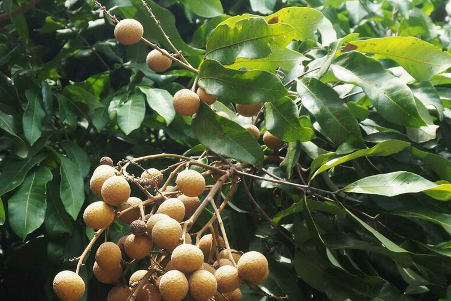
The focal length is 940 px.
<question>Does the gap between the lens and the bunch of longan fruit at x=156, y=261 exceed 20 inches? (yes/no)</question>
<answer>Yes</answer>
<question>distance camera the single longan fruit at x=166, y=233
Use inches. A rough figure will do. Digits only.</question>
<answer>29</answer>
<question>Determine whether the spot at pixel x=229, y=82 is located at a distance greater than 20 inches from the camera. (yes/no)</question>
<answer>Yes</answer>
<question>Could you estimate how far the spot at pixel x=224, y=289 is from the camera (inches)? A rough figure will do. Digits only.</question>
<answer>30</answer>
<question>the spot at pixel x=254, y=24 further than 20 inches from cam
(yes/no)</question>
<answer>Yes</answer>
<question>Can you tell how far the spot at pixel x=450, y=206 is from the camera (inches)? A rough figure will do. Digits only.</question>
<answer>34</answer>
